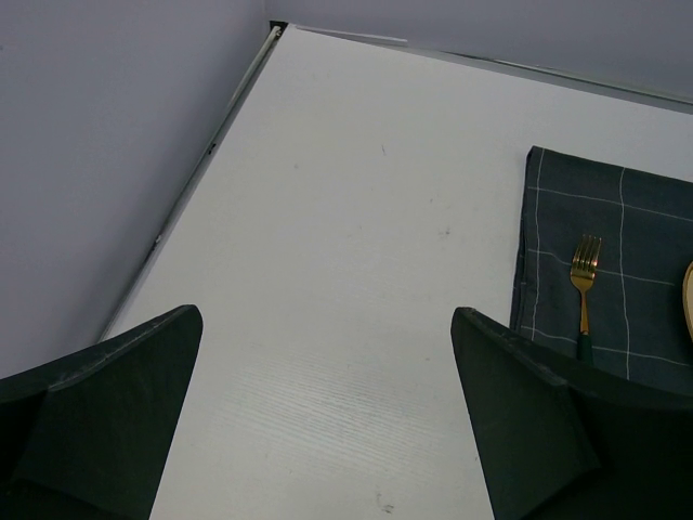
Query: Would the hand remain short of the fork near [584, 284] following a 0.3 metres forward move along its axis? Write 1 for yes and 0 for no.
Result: 0
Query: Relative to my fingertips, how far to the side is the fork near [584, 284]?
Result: 0.251 metres to the right
